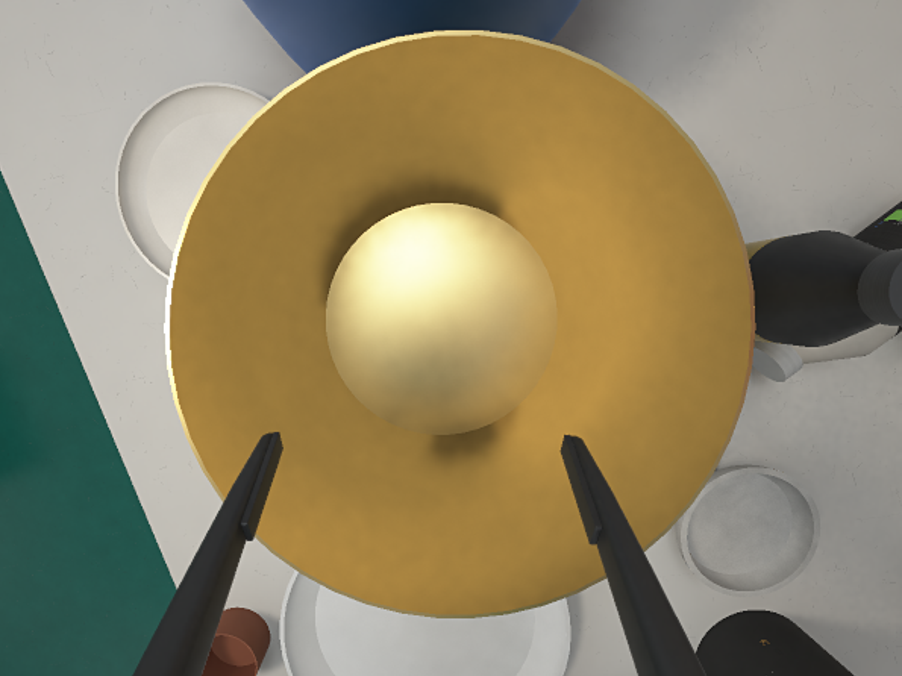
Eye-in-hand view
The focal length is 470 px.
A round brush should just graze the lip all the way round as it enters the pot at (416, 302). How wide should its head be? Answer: 202 mm
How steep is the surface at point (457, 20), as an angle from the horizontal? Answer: 89°
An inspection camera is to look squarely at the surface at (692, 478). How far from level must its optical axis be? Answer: 2°
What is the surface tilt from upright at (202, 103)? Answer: 62°
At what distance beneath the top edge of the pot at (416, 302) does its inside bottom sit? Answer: 181 mm
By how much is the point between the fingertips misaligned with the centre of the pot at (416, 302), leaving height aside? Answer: 23 mm
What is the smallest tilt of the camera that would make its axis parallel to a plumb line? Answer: 5°
